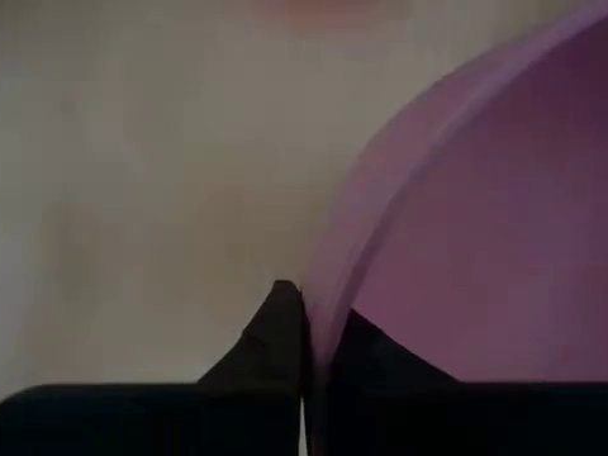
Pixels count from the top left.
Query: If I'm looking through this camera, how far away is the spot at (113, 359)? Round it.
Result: Around 7 in
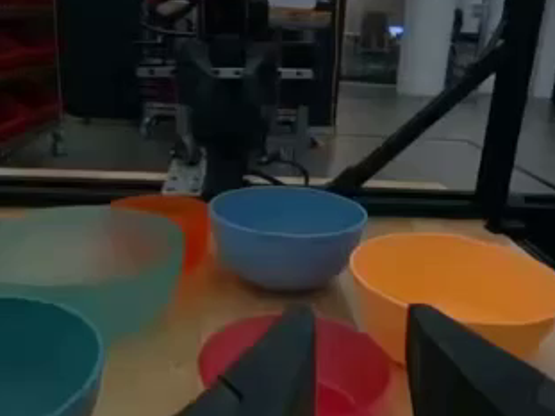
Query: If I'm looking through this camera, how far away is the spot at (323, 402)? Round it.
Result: Around 15 in
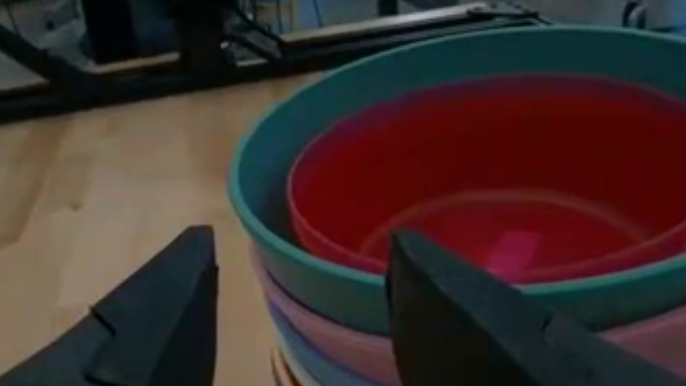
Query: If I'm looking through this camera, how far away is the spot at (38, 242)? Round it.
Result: Around 18 in
